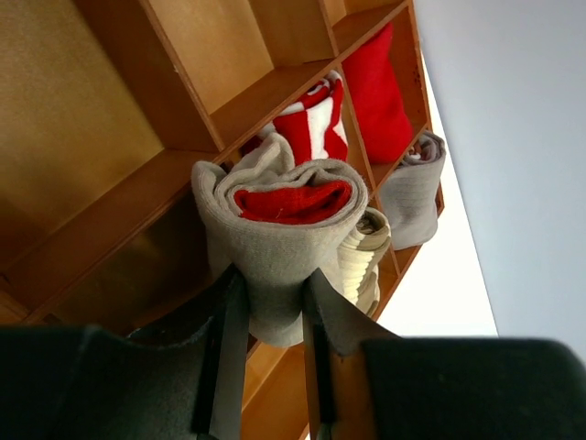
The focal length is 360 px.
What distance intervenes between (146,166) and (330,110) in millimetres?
90

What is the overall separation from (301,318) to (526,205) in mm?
400

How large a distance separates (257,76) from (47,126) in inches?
4.33

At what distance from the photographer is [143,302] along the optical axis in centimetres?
17.2

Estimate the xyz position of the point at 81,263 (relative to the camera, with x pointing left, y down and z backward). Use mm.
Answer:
(69, 14, -117)

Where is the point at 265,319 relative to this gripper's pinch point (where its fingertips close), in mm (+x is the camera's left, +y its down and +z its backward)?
(4, 18, 16)

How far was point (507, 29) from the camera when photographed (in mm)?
273

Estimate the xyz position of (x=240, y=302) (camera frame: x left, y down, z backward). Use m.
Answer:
(0.016, 0.025, -0.112)

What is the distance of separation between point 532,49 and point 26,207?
1.132 ft

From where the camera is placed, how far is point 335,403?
59mm

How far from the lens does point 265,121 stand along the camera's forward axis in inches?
6.18

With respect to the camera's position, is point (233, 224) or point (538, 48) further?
point (538, 48)

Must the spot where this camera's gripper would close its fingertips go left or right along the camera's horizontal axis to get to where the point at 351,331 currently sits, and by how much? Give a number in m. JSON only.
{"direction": "right", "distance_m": 0.018}

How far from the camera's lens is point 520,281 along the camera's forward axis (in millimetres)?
571

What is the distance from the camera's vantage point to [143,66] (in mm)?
134

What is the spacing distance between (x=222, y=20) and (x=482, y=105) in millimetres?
271

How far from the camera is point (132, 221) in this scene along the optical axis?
4.98 inches

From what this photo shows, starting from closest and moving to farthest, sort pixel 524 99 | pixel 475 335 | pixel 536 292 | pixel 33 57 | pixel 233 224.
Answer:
pixel 233 224, pixel 33 57, pixel 524 99, pixel 536 292, pixel 475 335

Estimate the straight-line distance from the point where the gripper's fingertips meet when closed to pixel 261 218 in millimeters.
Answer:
42

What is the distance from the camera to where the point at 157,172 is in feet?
0.49

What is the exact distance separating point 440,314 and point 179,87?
1.593 ft

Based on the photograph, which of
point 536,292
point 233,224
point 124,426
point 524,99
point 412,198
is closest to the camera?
point 124,426

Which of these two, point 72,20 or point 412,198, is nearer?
point 72,20

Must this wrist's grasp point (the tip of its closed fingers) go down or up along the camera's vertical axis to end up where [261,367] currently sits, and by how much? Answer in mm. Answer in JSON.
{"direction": "down", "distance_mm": 82}

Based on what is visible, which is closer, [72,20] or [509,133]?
[72,20]

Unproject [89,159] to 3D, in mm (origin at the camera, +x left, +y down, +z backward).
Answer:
(83, -25, -145)

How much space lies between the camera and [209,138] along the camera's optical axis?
0.14 m
